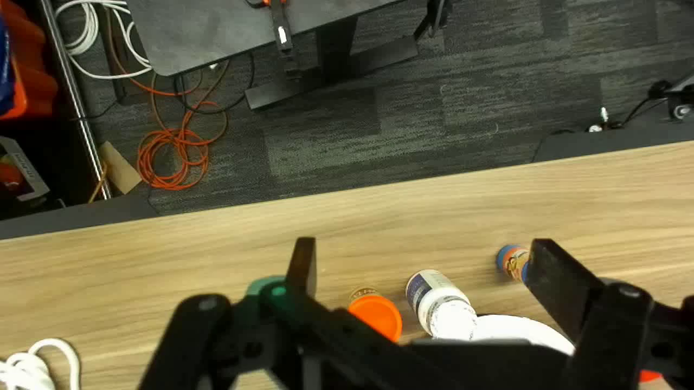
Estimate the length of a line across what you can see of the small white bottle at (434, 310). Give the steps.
Actual size ~ 4.4 cm
Endpoints: (419, 320), (464, 294)
Size in pixels = sqrt((464 - 419)**2 + (320 - 294)**2) = 52 px
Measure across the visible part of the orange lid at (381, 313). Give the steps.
Actual size ~ 4.5 cm
Endpoints: (358, 298), (402, 328)
Size in pixels = sqrt((402 - 358)**2 + (328 - 298)**2) = 53 px
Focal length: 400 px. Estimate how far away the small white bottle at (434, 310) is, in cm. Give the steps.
Distance = focal length * actual size / size in pixels = 400 * 4.4 / 52 = 33.8 cm
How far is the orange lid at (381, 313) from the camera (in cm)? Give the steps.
Distance = focal length * actual size / size in pixels = 400 * 4.5 / 53 = 34.0 cm
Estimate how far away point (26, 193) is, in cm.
121.3
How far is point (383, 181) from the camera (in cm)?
146.5
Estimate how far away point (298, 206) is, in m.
0.388
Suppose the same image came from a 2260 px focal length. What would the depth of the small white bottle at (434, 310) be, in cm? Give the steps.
Distance = focal length * actual size / size in pixels = 2260 * 4.4 / 52 = 191.2 cm
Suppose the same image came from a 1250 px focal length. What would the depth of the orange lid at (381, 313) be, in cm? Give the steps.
Distance = focal length * actual size / size in pixels = 1250 * 4.5 / 53 = 106.1 cm
